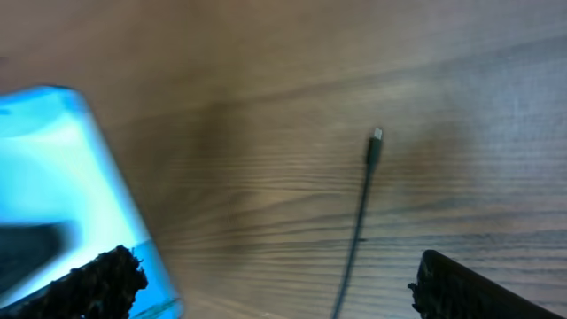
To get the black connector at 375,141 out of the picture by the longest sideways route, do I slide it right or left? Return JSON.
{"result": "left"}

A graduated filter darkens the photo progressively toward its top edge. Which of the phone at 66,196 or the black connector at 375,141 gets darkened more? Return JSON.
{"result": "the black connector"}

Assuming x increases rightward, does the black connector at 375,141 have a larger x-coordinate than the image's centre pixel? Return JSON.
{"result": "yes"}

